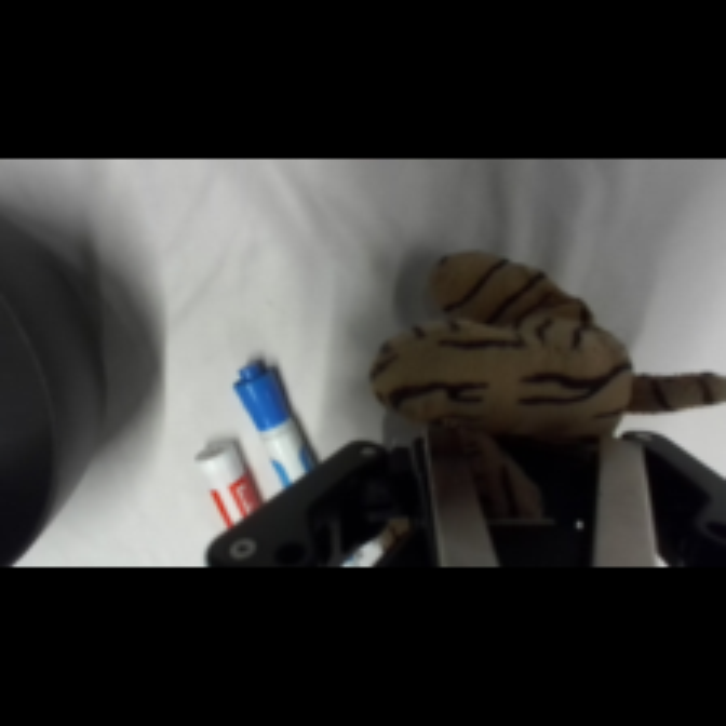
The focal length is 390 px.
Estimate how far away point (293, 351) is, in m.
0.179
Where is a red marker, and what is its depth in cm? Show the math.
Position in the image: (228, 481)
Edges: (212, 488), (250, 472)
Span in the image = √((250 − 212)² + (488 − 472)²) = 41 px
Physical span ≈ 1.9 cm
Depth = focal length × physical span / span in the image = 390 × 1.9 / 41 = 18.1 cm
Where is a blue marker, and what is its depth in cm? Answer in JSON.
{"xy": [273, 419], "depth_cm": 17.4}
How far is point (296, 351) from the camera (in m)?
0.178
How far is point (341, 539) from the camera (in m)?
0.104
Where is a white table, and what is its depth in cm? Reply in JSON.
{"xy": [325, 260], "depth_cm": 16.6}
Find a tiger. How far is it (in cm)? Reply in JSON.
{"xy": [507, 361], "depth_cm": 11.3}
